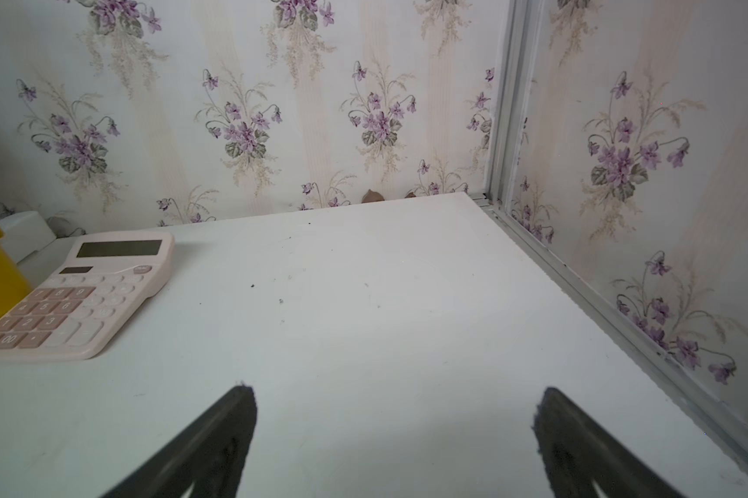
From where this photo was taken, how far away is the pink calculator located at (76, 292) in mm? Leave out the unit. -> 298
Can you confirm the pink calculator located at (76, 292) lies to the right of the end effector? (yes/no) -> no
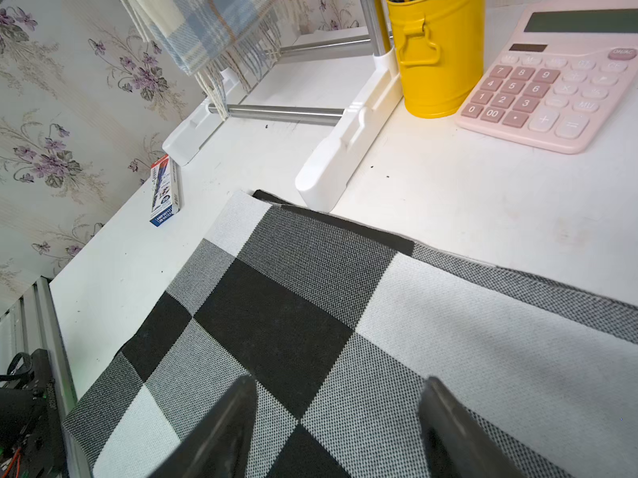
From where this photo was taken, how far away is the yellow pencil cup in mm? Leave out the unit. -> 267
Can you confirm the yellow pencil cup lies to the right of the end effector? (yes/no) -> yes
